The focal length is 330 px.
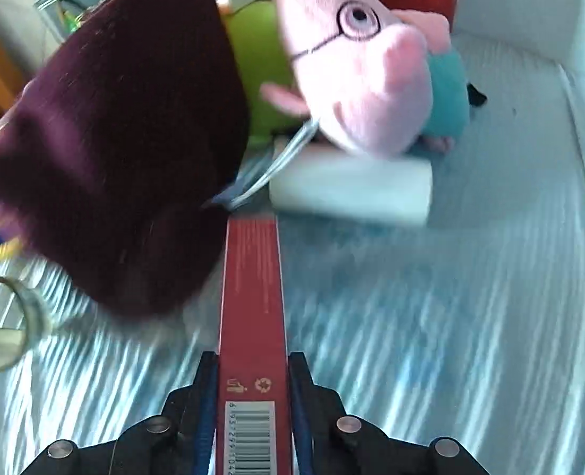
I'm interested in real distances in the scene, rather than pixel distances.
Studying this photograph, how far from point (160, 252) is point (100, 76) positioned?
0.367ft

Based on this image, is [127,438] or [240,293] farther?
[240,293]

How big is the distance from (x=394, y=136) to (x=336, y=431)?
0.135m

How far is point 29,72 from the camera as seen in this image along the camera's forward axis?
0.536m

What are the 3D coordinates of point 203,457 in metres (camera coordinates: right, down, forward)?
(-0.022, 0.056, 0.068)

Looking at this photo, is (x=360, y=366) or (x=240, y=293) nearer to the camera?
(x=240, y=293)

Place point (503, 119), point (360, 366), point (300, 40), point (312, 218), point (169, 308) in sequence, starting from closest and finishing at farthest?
point (300, 40), point (360, 366), point (169, 308), point (312, 218), point (503, 119)

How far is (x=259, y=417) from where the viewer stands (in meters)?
0.091

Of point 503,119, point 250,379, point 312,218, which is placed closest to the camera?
point 250,379

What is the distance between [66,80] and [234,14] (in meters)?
0.133

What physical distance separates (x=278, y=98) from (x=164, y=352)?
16.4 centimetres

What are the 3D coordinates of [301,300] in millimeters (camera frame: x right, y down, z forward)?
(6, 38, 195)

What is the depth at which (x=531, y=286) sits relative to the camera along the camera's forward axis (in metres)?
0.178

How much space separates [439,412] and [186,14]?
25.5cm

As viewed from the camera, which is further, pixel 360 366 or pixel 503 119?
pixel 503 119

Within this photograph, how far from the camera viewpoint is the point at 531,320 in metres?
0.167

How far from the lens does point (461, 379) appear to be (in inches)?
6.23

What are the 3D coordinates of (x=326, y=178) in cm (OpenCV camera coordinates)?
(2.0, -3.5, 19.3)

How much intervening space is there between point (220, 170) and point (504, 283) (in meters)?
0.200

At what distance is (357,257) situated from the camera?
0.205 meters

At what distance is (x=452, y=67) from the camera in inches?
7.00

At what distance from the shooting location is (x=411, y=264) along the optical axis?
0.652 feet

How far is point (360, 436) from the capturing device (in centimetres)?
7.0
